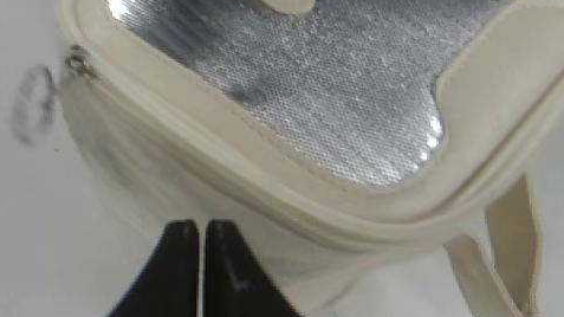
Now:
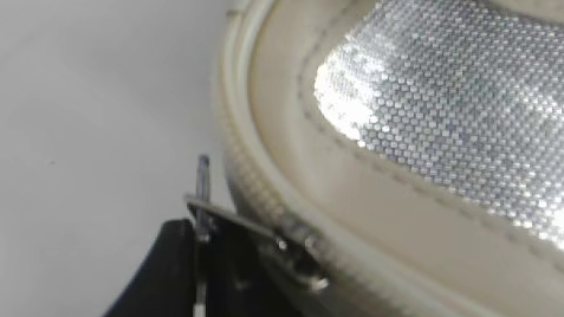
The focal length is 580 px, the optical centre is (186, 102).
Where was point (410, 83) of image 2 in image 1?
[156, 3]
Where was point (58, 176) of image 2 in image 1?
out of view
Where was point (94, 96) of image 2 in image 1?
[14, 42]
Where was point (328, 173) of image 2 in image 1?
[94, 30]
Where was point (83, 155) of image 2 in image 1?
out of view
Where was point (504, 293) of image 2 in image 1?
[150, 84]
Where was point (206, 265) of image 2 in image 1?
on the gripper
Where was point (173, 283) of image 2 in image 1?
on the gripper
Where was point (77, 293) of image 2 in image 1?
out of view
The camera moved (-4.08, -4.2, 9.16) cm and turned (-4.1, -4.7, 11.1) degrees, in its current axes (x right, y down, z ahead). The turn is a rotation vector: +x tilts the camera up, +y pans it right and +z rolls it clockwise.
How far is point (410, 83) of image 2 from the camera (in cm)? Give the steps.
Same point in image 1: (156, 3)
Lens distortion: small
Without the rotation = (156, 3) rotated by (4.1, 4.7, -11.1) degrees = (180, -37)
Shift in x = 180 − 410 = -230 px
Pixels from centre = 180 − 186 = -6 px
Depth = (focal length × move right − pixels from centre × move ahead) / shift = (580 × (-4.08) − (-6) × 9.16) / (-230) = (-2366.4 − (-54.96)) / (-230) = -2311.44 / (-230) = 10.0 cm
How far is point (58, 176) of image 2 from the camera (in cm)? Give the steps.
Same point in image 1: out of view, so can't triangulate
Depth ≈ 26.2 cm
